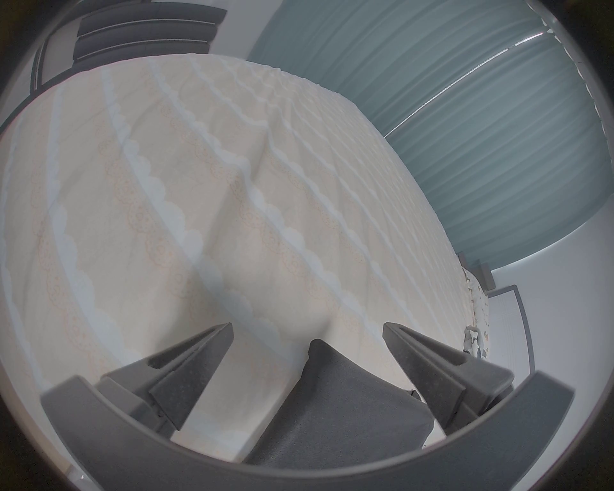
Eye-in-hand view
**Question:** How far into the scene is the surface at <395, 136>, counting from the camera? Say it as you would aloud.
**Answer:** one hundred seven centimetres

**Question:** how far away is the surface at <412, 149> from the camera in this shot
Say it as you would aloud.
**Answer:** one hundred six centimetres

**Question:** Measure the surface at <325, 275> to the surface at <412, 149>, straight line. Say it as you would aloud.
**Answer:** one hundred forty-five centimetres

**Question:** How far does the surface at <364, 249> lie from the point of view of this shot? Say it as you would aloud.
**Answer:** twenty-one centimetres

